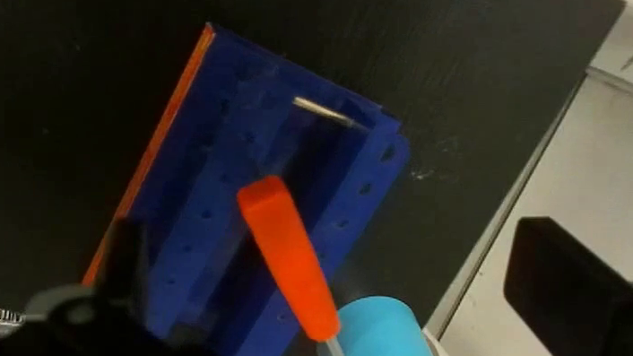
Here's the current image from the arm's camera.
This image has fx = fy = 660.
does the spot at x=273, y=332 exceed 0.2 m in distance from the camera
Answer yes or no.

yes

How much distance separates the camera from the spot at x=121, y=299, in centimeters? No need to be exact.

12 cm

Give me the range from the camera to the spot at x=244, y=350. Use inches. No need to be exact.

15 in

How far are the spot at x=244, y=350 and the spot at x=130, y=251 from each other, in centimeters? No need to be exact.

26 cm

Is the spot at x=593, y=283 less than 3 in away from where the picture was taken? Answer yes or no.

no

